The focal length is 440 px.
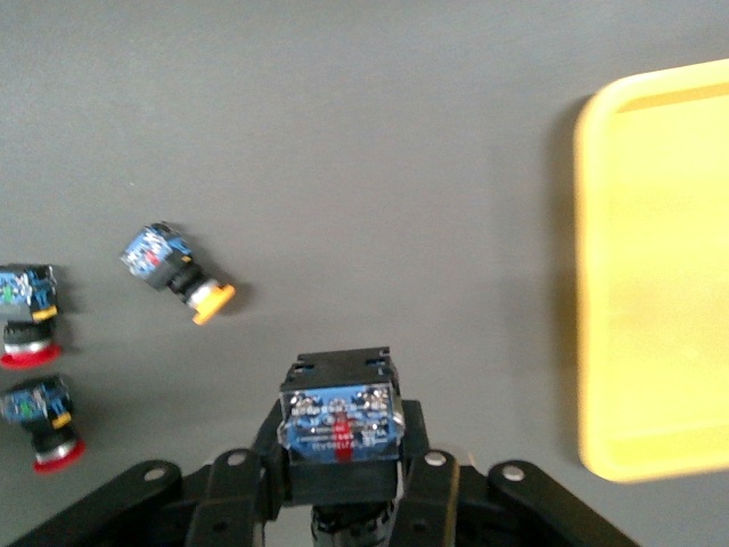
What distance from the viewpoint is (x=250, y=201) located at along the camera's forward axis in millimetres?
338

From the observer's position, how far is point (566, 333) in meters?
0.374

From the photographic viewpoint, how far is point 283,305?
1.196 feet

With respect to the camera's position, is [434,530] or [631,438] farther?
[631,438]

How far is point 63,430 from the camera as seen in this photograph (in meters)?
0.377

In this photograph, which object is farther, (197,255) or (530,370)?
(530,370)

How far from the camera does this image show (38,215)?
34.0 cm

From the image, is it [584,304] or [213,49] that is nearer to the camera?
[213,49]

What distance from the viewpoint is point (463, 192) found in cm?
33.7

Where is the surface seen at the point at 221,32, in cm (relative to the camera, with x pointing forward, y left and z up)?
(30.3, 10.1, 16.8)

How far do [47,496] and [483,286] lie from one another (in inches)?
17.94

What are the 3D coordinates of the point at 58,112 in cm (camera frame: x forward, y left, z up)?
(31.7, 22.5, 11.8)

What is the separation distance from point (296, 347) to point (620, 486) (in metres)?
0.342

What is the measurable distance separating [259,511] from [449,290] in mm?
277

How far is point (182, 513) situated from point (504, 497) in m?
0.077

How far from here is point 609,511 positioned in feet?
1.422

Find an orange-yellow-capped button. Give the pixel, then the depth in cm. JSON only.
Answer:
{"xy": [340, 425], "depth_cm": 12.4}

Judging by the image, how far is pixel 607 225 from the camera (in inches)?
13.44
